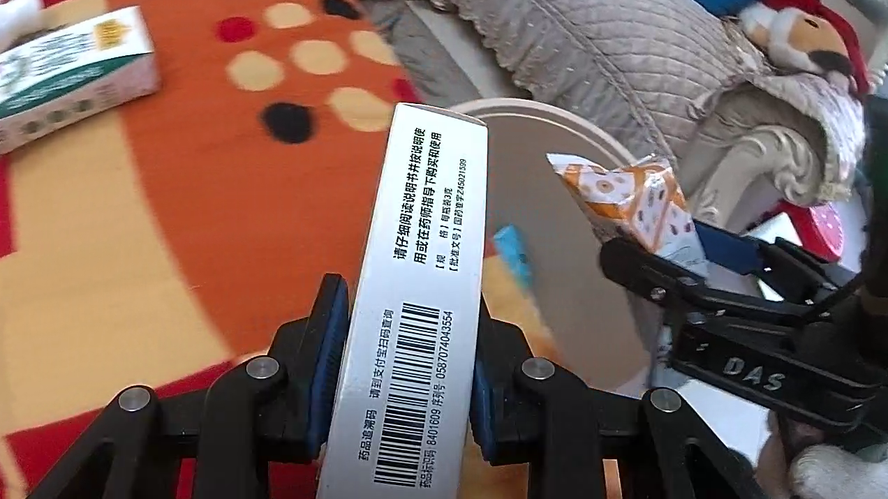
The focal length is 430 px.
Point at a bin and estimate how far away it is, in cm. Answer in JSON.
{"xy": [544, 121], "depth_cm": 41.9}
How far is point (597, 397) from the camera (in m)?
0.074
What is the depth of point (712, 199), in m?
0.635
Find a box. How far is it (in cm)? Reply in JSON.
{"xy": [412, 310], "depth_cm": 9.2}
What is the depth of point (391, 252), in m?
0.100
